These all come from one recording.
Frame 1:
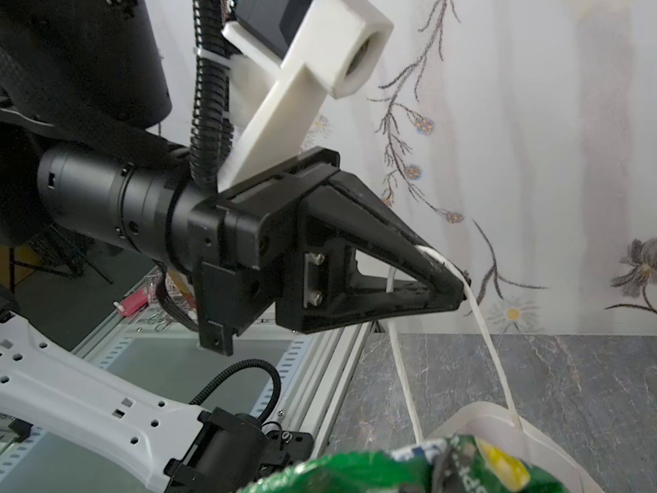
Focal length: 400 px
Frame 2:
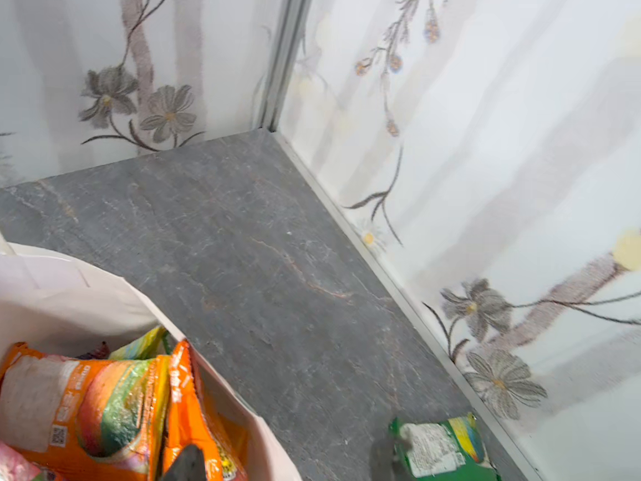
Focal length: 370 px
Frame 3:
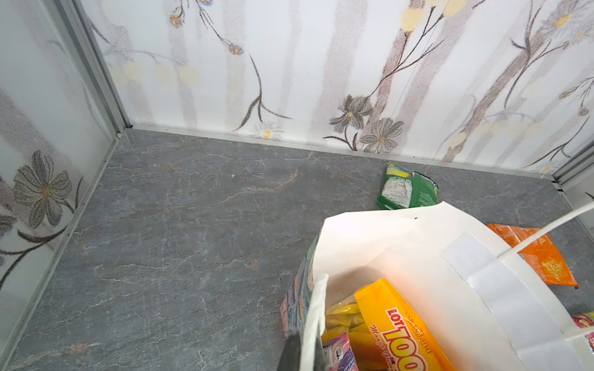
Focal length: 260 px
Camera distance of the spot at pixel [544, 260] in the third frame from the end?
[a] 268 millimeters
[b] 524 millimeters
b
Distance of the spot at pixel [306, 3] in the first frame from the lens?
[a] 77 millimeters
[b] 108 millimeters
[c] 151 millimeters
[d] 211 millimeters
c
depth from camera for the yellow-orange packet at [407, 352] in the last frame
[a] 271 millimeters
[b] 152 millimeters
a
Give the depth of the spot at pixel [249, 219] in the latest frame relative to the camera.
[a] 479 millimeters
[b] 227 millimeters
a
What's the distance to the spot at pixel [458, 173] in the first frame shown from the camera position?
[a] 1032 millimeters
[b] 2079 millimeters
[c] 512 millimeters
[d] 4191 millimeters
c
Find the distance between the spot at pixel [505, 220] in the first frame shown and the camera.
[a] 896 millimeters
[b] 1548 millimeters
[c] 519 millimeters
c
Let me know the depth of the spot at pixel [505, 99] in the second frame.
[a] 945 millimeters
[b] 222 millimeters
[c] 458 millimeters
c
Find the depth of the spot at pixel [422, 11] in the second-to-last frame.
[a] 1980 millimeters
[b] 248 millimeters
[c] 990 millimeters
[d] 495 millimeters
d
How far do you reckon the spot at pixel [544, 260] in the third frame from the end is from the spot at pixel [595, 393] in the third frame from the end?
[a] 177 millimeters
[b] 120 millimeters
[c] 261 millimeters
a
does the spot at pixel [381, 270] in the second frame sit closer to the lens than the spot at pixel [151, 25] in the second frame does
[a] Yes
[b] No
b
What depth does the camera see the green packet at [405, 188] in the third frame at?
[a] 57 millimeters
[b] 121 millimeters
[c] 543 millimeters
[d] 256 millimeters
c
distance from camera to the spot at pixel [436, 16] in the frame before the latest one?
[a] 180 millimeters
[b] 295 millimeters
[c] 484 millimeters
c
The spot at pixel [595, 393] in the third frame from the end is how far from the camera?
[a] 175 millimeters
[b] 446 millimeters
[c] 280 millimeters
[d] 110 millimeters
b
